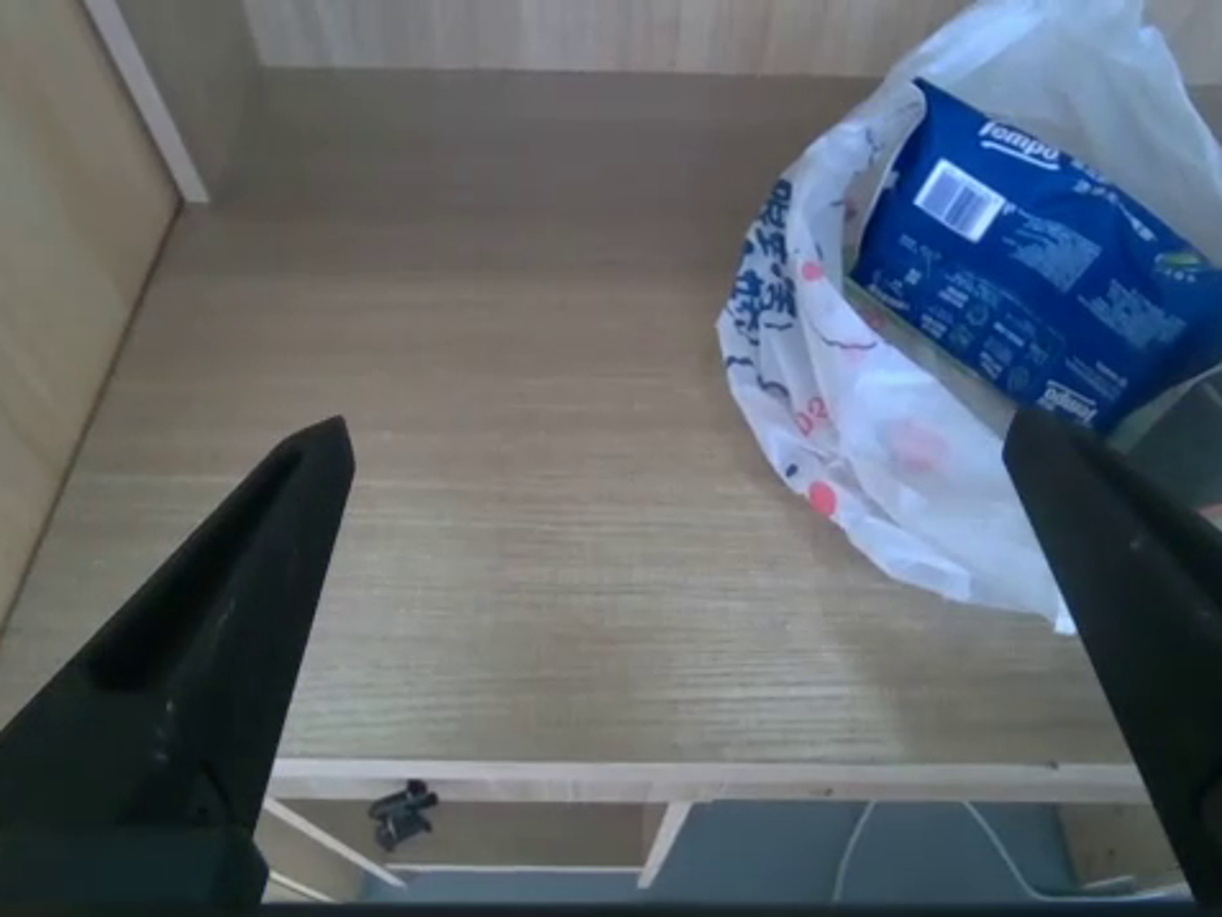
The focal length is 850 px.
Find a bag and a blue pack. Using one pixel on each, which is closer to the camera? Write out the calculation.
Bag: at (879, 446), depth ≈ 34.3 cm
Blue pack: at (1020, 259), depth ≈ 39.1 cm
Depths: 34.3 < 39.1
Closer: bag
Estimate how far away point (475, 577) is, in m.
0.365
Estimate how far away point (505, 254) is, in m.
0.469
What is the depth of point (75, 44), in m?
0.388
